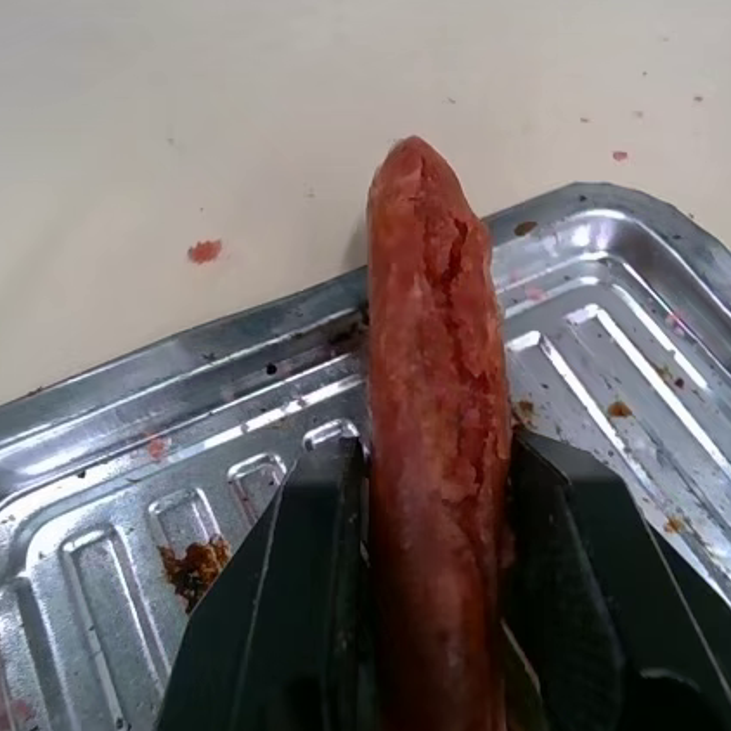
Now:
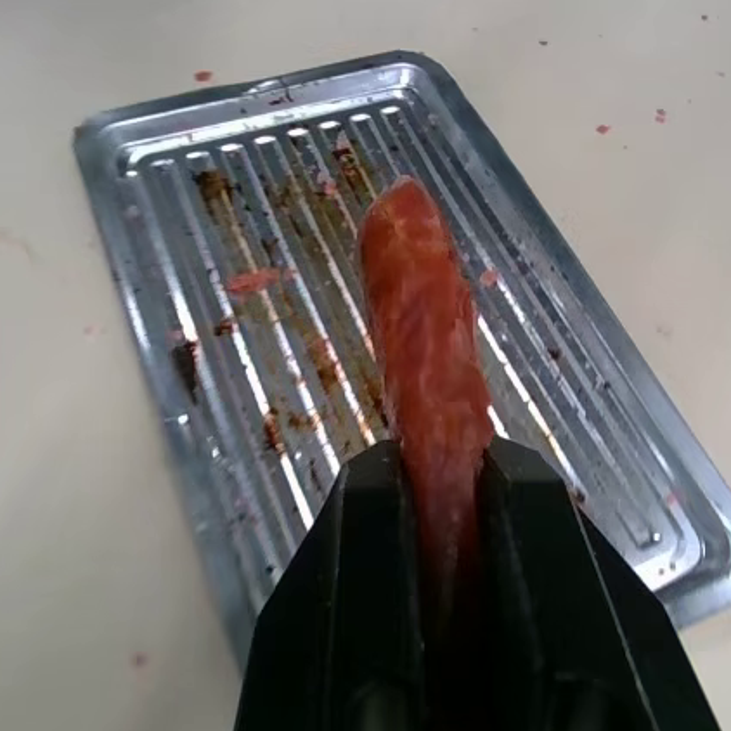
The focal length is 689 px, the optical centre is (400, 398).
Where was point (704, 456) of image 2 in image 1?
out of view
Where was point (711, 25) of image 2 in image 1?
out of view
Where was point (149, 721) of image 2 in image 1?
out of view
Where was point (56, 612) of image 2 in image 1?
out of view
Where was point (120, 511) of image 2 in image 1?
out of view
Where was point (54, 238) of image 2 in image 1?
out of view
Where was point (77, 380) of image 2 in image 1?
out of view
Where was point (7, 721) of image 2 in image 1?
out of view
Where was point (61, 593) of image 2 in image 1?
out of view
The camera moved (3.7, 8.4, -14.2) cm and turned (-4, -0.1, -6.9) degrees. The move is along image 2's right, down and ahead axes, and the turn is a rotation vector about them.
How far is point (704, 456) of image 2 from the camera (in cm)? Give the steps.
Match in image 1: out of view, so can't triangulate
Estimated depth ≈ 20.0 cm
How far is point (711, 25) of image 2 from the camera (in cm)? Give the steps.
Match in image 1: out of view, so can't triangulate
Estimated depth ≈ 30.1 cm
